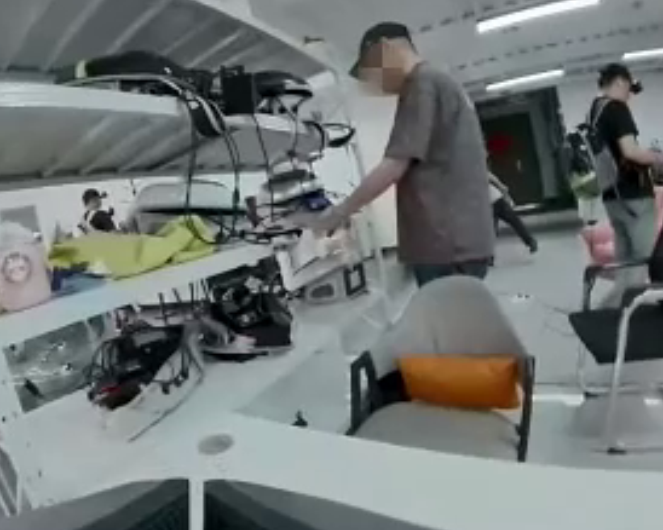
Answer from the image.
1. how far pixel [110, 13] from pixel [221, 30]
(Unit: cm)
46.0 cm
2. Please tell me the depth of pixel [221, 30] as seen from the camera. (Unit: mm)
1246 mm
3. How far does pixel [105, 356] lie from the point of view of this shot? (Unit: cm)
98.6 cm
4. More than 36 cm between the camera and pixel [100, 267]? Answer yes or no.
yes
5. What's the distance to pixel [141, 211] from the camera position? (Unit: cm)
95.3 cm
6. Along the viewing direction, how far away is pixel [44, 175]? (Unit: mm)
969 mm
